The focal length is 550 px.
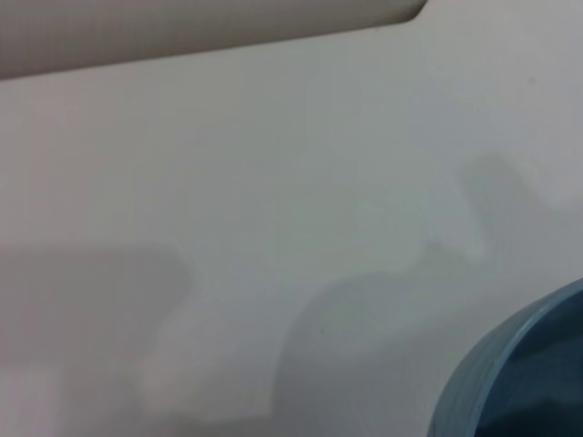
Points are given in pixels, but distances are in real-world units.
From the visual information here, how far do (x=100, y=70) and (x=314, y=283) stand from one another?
0.576 feet

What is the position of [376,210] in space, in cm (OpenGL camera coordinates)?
(5.4, 0.6, -33.0)

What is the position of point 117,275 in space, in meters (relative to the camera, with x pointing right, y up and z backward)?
(-0.082, -0.027, -0.273)

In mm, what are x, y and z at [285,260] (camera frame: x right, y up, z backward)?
(0, -22, -299)

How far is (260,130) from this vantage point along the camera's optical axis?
33.6cm

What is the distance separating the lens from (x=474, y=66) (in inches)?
16.37

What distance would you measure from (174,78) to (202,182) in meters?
0.074

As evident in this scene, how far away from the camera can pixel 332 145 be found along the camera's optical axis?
345 mm

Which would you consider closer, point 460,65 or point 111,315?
point 111,315

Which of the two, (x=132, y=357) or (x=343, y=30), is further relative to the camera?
(x=343, y=30)

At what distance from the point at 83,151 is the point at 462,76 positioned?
0.268m

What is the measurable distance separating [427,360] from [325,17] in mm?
241

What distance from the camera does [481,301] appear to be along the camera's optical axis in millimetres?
320

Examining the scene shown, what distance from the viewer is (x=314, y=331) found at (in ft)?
0.936

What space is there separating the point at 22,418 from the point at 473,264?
0.248m

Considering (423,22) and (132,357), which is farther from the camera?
(423,22)

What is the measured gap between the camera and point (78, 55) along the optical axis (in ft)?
1.131

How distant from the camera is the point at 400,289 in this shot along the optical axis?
0.310 meters

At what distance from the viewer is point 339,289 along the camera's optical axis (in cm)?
30.0

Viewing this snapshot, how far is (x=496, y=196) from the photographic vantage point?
36.0 cm

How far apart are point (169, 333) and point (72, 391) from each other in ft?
0.158
